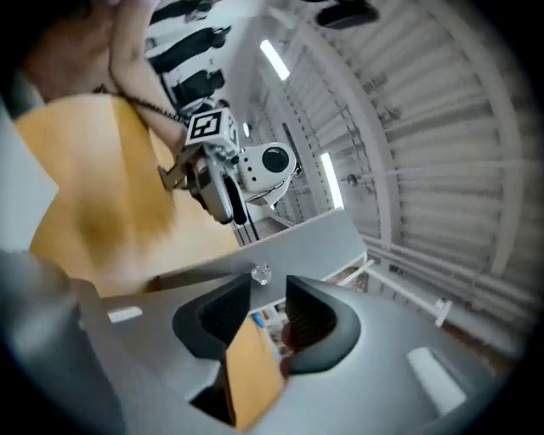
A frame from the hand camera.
Question: What is the distance between the camera and the point at [352, 216]?
Answer: roughly 2.56 m

Question: Say the depth of the point at [325, 208].
Answer: roughly 3.08 m

Question: How far is the point at [325, 208] away from the point at [352, 216]?
Answer: roughly 0.69 m

